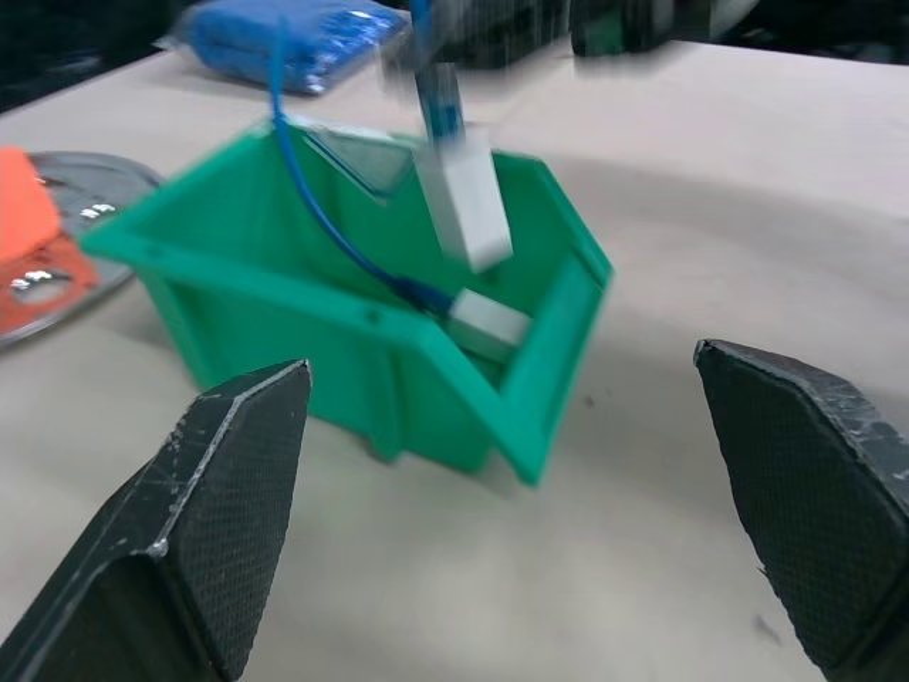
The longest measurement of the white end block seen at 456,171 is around 4.3 centimetres.
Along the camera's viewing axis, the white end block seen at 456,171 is 17.5 centimetres out.
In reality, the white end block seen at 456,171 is 2.4 centimetres wide.
